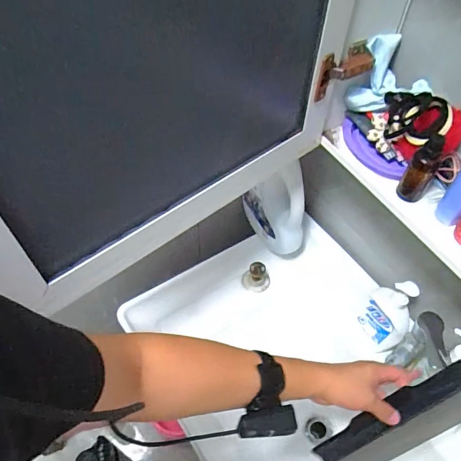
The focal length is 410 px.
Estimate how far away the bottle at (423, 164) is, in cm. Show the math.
Opposite edges: (440, 135), (404, 201)
Actual span ~ 10.0 cm
Apparent span = sqrt((440 - 404)**2 + (201 - 135)**2) = 75 px
Distance from the camera = focal length * actual span / apparent span = 410 * 10.0 / 75 = 54.7 cm
